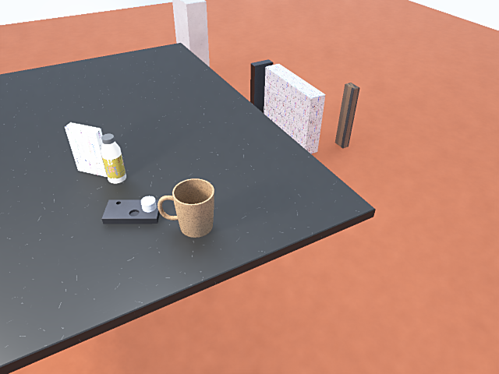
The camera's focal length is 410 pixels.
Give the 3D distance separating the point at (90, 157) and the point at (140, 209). About 229 mm
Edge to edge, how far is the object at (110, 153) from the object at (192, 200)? About 207 mm
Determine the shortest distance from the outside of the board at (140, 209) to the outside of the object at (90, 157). About 120 mm
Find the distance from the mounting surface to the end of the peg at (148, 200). About 22 mm
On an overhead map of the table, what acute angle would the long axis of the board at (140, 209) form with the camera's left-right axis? About 1°
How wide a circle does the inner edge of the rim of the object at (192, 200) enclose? About 84 mm
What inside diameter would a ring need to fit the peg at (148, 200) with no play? About 33 mm
